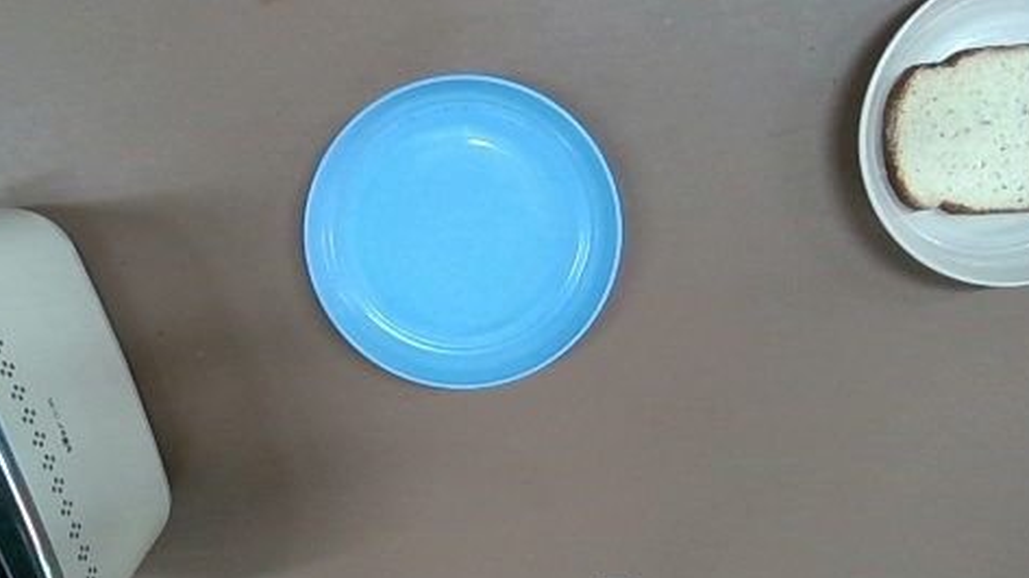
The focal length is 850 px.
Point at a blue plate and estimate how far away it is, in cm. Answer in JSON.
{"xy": [464, 205], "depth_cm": 54.0}
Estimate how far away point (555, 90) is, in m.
0.533
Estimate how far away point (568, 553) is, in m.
0.592
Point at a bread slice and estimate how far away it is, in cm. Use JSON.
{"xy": [990, 124], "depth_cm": 51.0}
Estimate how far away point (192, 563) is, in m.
0.602
